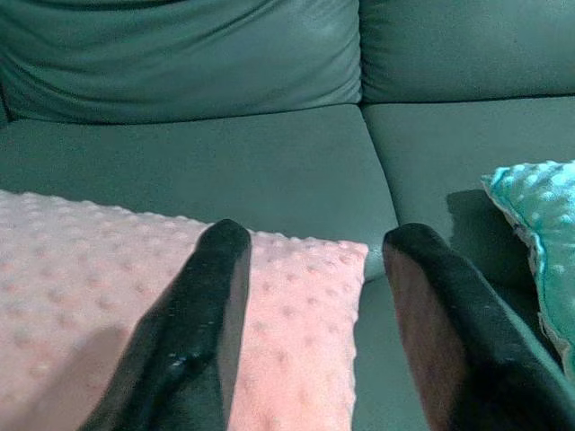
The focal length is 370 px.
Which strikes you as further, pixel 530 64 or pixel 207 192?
pixel 530 64

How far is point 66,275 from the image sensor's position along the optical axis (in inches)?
7.19

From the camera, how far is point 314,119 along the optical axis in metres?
0.473

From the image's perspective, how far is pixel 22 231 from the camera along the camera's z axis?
212mm

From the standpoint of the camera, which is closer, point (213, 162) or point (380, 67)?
point (213, 162)

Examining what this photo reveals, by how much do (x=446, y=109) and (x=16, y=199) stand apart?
487mm

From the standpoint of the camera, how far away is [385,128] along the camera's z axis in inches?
18.78

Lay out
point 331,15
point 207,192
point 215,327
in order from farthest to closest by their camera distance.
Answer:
point 331,15 → point 207,192 → point 215,327

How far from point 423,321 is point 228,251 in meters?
0.043

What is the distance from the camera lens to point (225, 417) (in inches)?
2.56

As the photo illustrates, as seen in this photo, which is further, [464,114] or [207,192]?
[464,114]

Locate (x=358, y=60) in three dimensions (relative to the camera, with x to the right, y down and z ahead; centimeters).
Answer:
(10.0, -21.9, 52.0)

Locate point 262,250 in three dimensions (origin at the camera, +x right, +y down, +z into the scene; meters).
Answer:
(-0.016, 0.022, 0.219)

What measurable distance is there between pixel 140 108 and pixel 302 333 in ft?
1.306

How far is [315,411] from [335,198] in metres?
0.249

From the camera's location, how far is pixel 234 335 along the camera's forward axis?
7.0 cm

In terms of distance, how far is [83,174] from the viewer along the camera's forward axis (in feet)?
1.304

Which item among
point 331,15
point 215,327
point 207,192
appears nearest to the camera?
point 215,327

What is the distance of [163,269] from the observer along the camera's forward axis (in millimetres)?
188

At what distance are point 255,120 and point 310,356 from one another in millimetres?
349

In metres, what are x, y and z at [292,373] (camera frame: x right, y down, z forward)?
(0.002, 0.072, 0.163)

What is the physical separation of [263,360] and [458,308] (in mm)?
118

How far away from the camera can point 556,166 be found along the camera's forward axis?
1.173 feet
